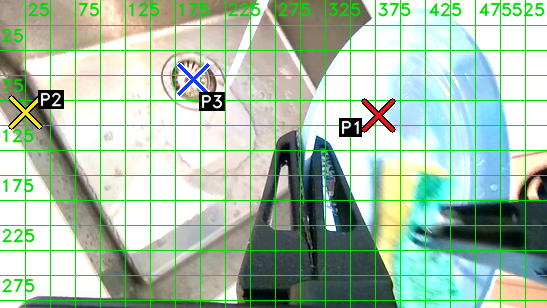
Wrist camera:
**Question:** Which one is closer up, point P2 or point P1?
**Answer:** Point P1

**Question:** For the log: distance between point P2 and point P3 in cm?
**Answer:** Approximately 26.0 centimeters

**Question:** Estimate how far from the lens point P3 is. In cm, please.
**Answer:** Approximately 52.3 centimeters

